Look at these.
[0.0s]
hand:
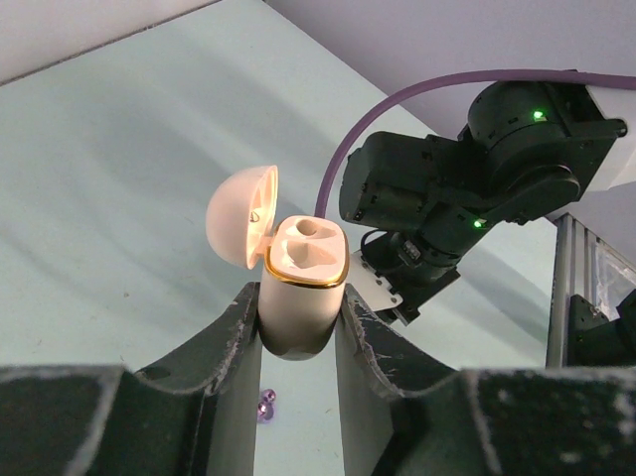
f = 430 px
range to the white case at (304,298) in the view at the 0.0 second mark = 0.107 meters.
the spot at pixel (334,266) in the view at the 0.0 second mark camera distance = 0.110 meters.
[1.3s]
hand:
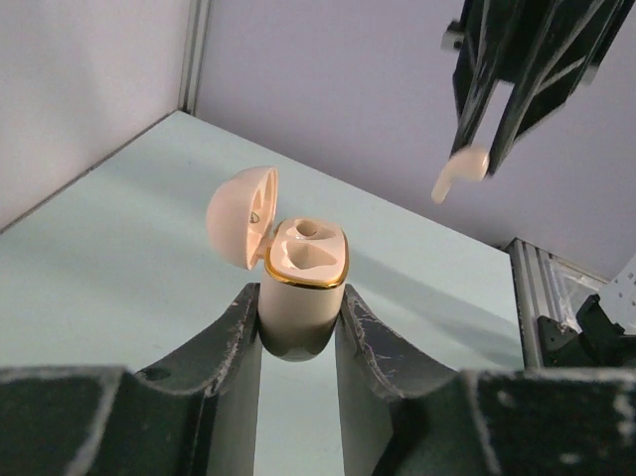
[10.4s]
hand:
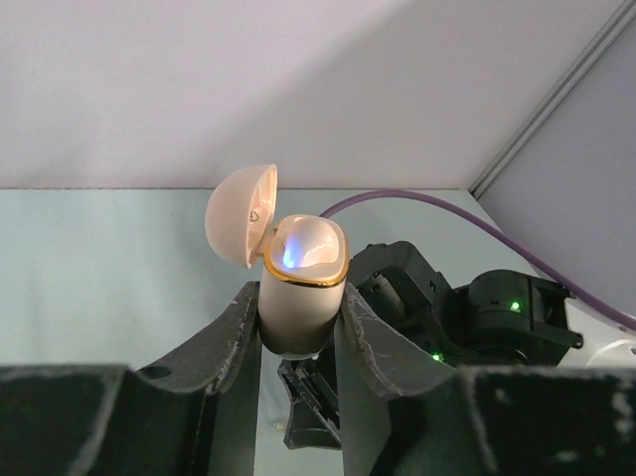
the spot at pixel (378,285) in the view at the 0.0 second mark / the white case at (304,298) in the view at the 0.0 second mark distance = 0.280 meters.
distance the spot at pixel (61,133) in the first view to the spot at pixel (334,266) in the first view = 0.434 meters.
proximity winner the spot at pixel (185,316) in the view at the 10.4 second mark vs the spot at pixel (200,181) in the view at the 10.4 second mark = The spot at pixel (185,316) in the view at the 10.4 second mark.
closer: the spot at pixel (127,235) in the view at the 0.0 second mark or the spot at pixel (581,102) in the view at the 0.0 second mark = The spot at pixel (581,102) in the view at the 0.0 second mark.
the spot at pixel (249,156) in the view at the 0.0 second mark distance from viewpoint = 0.531 meters.
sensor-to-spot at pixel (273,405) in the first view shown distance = 0.379 meters.
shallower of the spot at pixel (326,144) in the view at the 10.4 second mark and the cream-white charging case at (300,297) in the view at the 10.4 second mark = The cream-white charging case at (300,297) in the view at the 10.4 second mark.
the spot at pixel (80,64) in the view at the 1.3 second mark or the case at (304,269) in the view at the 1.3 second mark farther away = The spot at pixel (80,64) in the view at the 1.3 second mark.
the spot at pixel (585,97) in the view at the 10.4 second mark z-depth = 0.864 meters.
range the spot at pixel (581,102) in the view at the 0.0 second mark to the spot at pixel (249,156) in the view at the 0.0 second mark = 0.363 meters.
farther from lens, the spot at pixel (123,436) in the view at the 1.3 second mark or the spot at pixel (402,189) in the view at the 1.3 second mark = The spot at pixel (402,189) in the view at the 1.3 second mark.
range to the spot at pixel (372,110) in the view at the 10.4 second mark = 0.728 meters.
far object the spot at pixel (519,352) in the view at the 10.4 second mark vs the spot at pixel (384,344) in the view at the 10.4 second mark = The spot at pixel (519,352) in the view at the 10.4 second mark.
